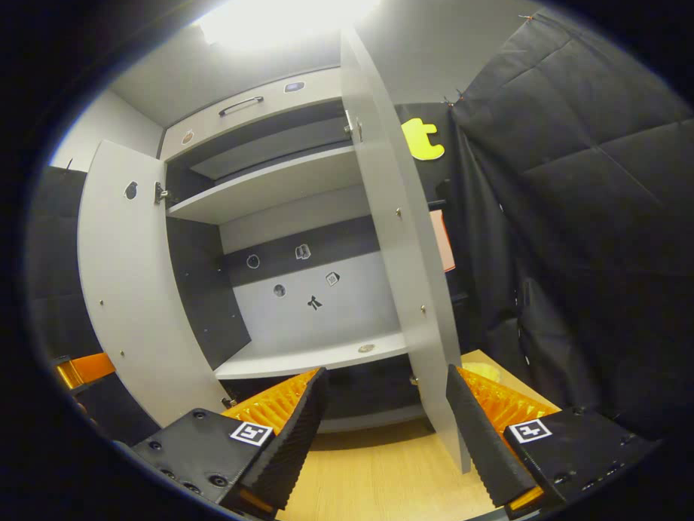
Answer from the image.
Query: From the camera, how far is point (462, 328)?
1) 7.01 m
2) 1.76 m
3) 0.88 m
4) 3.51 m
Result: 3
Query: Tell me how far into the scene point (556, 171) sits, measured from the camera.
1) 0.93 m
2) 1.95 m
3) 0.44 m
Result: 3
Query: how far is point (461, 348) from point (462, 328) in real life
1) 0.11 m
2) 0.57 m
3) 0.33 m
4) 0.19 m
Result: 1
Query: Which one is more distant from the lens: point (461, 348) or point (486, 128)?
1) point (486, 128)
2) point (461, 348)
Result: 2
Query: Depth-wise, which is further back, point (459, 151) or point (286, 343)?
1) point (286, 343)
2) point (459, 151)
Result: 2
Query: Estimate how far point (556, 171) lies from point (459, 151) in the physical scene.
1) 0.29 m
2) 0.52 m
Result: 2
